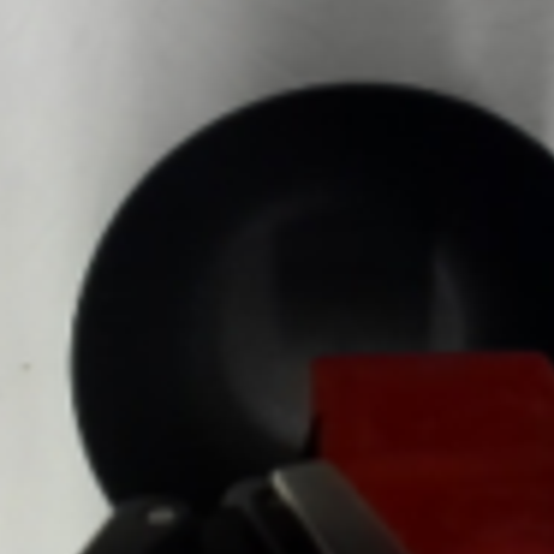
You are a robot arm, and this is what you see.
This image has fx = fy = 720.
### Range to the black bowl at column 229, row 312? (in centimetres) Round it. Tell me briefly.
In camera coordinates, the black bowl at column 229, row 312 has a depth of 28 cm.

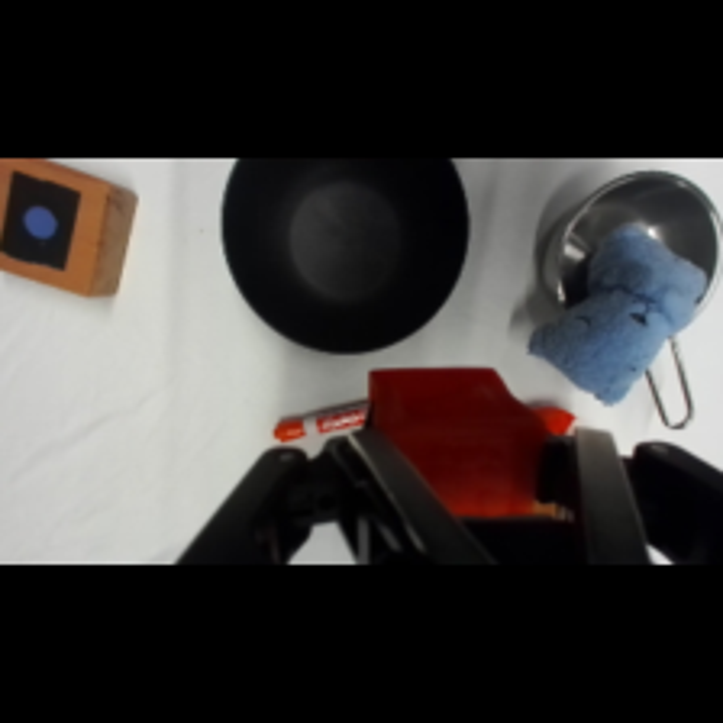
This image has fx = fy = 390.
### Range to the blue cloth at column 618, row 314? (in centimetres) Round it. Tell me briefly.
In camera coordinates, the blue cloth at column 618, row 314 has a depth of 27 cm.

